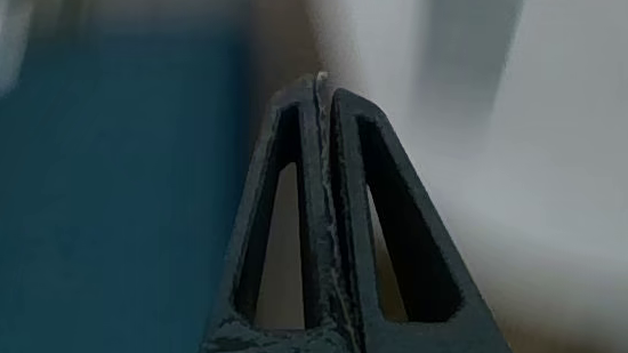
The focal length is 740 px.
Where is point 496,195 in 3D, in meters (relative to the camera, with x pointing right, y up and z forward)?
(0.109, -0.010, 0.464)

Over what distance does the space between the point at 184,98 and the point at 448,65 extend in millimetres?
616

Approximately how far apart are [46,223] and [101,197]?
0.248 feet

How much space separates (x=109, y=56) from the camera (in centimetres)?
122.6

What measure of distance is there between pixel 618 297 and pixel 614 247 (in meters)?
0.038

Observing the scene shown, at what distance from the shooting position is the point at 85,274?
0.816 m

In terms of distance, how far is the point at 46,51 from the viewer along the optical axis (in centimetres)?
123.5

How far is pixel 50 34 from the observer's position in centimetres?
129.3

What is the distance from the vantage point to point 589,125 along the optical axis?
0.533 meters

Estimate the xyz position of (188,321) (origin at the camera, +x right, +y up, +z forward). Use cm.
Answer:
(-12.9, -14.7, 77.2)

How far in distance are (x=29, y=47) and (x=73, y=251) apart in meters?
0.557

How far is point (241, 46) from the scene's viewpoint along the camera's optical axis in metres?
1.257

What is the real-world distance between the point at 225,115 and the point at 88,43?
0.349 meters

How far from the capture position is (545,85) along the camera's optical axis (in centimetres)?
57.7

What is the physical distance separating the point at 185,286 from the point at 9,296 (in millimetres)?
188

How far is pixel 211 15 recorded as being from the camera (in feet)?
4.435

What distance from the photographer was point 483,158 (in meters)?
0.497

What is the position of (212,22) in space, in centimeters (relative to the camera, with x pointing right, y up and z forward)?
(-18.1, 27.9, 132.4)
